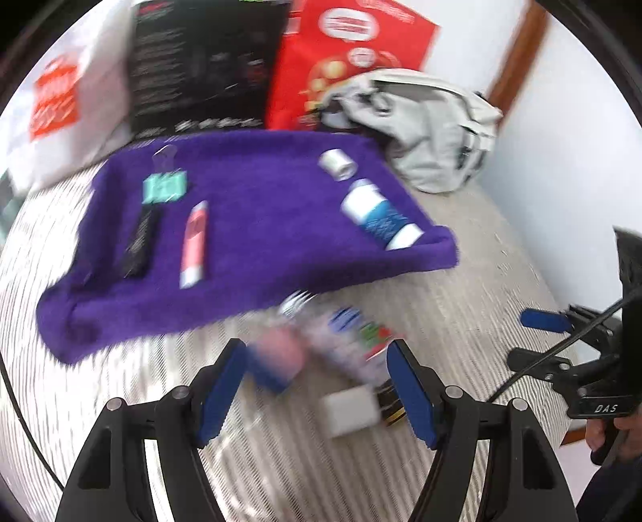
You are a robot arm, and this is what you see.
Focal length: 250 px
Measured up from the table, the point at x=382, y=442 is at 0 inches.
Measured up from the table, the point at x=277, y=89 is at 3 inches.
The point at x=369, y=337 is 2 inches above the table.
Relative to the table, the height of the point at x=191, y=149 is 1 inch.
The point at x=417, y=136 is 3 inches above the table.
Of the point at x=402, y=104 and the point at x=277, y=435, the point at x=402, y=104 is higher.
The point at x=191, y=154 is 1 inch above the table.
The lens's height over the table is 7 inches.
